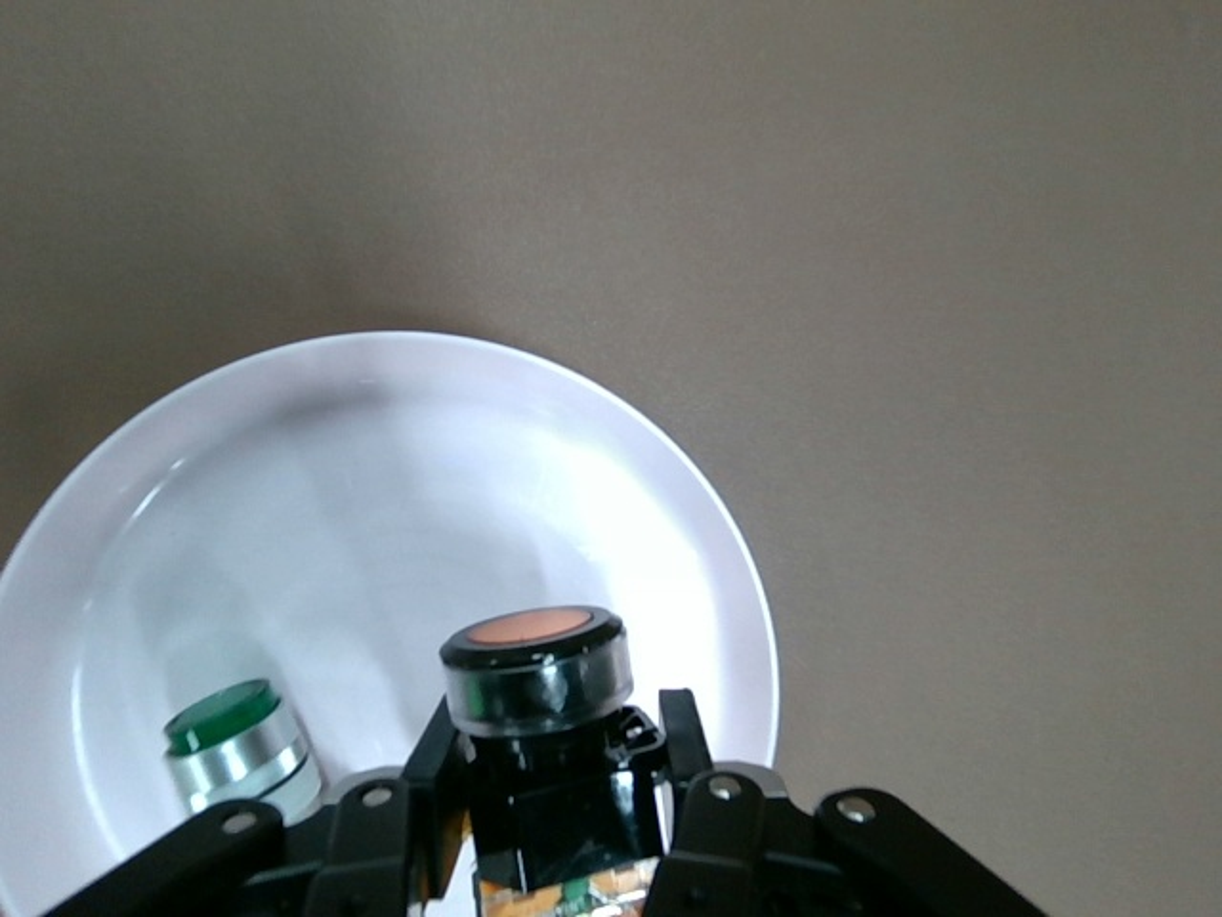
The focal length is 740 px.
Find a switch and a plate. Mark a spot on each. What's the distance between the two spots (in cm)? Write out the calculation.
Switch: at (537, 669), depth ~ 12.4 cm
Plate: at (438, 497), depth ~ 18.2 cm
Offset across the image ~ 4.0 cm
Depth offset = 18.2 - 12.4 = 5.8 cm
Distance = sqrt(offset across the image**2 + depth offset**2) = sqrt(4.0**2 + 5.8**2) = 7.0 cm
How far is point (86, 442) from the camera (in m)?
0.172
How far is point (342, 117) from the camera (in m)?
0.179
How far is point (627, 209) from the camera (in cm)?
19.3
